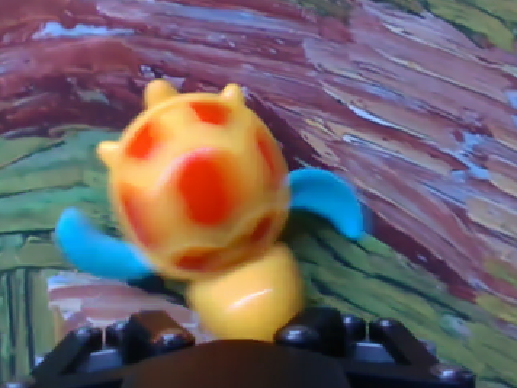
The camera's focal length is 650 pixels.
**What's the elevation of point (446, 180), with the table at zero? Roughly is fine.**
0 mm

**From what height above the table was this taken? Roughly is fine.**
282 mm

